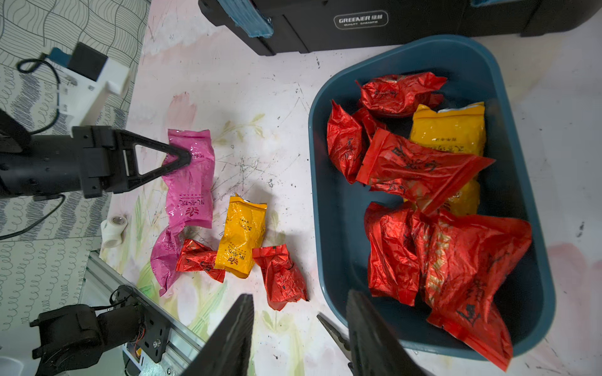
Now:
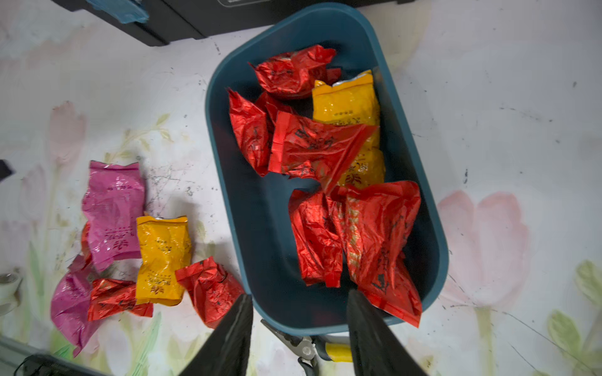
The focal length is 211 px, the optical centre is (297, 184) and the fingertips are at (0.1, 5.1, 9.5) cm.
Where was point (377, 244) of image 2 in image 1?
[467, 275]
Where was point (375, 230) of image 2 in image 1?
[467, 260]
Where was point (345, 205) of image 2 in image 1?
[433, 228]
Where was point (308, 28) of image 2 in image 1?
[421, 56]
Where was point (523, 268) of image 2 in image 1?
out of view
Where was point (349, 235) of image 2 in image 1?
[434, 258]
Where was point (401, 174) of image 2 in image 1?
[499, 210]
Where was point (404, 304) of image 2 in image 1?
[494, 342]
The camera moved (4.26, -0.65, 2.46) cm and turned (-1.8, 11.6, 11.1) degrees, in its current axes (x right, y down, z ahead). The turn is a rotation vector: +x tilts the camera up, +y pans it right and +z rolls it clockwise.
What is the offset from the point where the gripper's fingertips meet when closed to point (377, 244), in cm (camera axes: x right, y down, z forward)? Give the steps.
Match in image 1: (467, 275)
Lens distortion: small
Without the rotation = (467, 275) rotated by (1.8, -11.6, -11.1) degrees = (416, 230)
Disparity in x = 416 - 377 = 39 px
Pixels from centre = 416 - 297 = 119 px
Depth = (focal length × move right - pixels from centre × move ahead) / disparity = (211 × 4.26 - 119 × 2.46) / 39 = (898.86 - 292.74) / 39 = 606.12 / 39 = 15.5 cm
Right of the camera ≈ 5.9 cm
Down from the camera ≈ 4.2 cm
Offset = (right, down, depth) - fingertips = (5.9, 4.2, 15.5) - (0.1, 5.1, 9.5) = (5.8, -0.9, 6.0) cm
Between the fingers? no
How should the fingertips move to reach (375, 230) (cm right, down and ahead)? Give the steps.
Match in image 1: (467, 260)
Lens distortion: small
Without the rotation = (467, 260) rotated by (1.8, -11.6, -11.1) degrees = (414, 218)
Disparity in x = 414 - 375 = 39 px
Pixels from centre = 414 - 297 = 117 px
Depth = (focal length × move right - pixels from centre × move ahead) / disparity = (211 × 4.26 - 117 × 2.46) / 39 = (898.86 - 287.82) / 39 = 611.04 / 39 = 15.7 cm
Right of the camera ≈ 5.8 cm
Down from the camera ≈ 3.2 cm
Offset = (right, down, depth) - fingertips = (5.8, 3.2, 15.7) - (0.1, 5.1, 9.5) = (5.7, -1.9, 6.2) cm
Between the fingers? no
